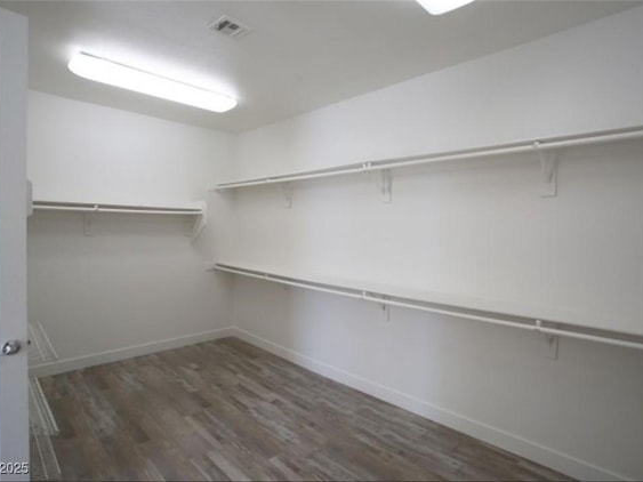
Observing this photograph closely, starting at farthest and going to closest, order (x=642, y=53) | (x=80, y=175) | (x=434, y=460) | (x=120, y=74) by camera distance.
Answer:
1. (x=80, y=175)
2. (x=120, y=74)
3. (x=434, y=460)
4. (x=642, y=53)

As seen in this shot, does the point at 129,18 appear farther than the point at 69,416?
No

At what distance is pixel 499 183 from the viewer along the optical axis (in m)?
2.16

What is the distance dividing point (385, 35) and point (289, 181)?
1.58 meters

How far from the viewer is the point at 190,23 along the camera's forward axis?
1951 millimetres

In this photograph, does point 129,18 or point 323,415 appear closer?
point 129,18

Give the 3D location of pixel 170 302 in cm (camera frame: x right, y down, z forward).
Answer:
(-162, 66, 388)

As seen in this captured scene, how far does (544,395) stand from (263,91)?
288 cm

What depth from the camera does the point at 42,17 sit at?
193cm

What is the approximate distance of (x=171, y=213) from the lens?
368 centimetres

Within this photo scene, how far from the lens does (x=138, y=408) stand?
270 cm

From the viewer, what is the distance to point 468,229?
2301 mm

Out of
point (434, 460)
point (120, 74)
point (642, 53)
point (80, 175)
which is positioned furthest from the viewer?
point (80, 175)

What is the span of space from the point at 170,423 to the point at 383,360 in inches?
63.0

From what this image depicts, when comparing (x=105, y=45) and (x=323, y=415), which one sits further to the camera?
(x=323, y=415)

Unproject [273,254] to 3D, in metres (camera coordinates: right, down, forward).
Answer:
(-0.50, 0.14, 3.80)

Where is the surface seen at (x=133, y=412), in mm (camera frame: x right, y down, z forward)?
(-1365, 1248, 2632)

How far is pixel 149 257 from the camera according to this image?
3713 millimetres

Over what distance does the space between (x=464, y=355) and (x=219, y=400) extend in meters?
1.88

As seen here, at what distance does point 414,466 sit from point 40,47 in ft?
11.1

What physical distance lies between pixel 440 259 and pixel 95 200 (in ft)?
10.1

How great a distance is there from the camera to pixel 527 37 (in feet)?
6.54

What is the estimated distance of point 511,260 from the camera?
212cm
